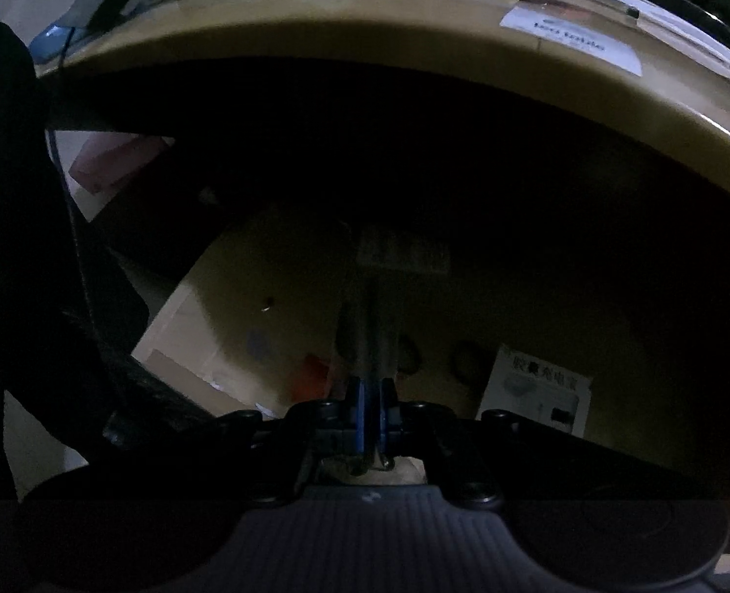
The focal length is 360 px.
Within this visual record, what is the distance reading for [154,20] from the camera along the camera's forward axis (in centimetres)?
13.0

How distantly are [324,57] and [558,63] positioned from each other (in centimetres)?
7.1

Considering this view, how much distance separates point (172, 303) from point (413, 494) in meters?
0.216

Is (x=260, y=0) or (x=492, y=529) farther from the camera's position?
(x=260, y=0)

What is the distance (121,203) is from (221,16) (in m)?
0.499

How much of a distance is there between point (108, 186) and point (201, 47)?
0.715 meters

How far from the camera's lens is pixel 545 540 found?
0.040m

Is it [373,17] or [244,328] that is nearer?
[373,17]

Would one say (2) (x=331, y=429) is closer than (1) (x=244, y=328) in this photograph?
Yes

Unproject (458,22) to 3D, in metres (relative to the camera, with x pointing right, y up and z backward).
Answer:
(0.025, 0.073, -0.075)

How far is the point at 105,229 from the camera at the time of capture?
44.2 centimetres

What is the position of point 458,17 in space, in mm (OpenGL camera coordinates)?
(25, 77, -76)

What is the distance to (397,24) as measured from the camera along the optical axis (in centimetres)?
8.1

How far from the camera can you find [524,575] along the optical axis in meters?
0.034

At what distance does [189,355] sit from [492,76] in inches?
9.80

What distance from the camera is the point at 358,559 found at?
0.040 meters

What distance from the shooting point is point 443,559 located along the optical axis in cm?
4.0

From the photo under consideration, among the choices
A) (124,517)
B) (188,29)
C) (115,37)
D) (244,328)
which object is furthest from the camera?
(244,328)

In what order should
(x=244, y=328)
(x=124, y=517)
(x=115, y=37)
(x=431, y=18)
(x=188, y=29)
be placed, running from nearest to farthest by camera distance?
1. (x=124, y=517)
2. (x=431, y=18)
3. (x=188, y=29)
4. (x=115, y=37)
5. (x=244, y=328)

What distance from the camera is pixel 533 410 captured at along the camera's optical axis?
0.673 feet

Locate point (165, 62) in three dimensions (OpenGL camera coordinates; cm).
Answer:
(-9.2, 10.7, -12.3)

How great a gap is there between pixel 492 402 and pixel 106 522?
0.691 ft

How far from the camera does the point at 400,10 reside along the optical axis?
0.266 feet
